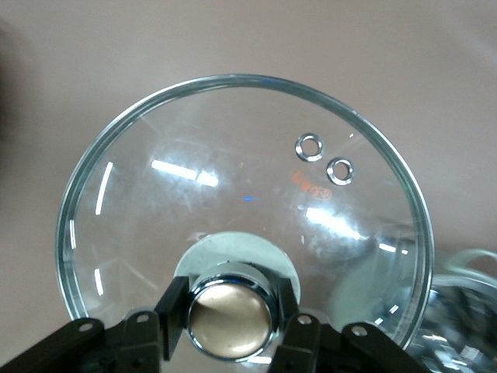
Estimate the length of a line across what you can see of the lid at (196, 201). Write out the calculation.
Physical span: about 24.3 cm
Edge pixels: (65, 192), (428, 217)
Apparent span = sqrt((428 - 65)^2 + (217 - 192)^2) = 364 px
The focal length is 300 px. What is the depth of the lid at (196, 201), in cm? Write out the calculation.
Depth = focal length * physical span / apparent span = 300 * 24.3 / 364 = 20.0 cm
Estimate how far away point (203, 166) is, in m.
0.218
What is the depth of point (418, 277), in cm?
20.4
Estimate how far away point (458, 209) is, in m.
0.486
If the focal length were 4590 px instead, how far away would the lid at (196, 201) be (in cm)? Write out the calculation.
Depth = focal length * physical span / apparent span = 4590 * 24.3 / 364 = 306.4 cm
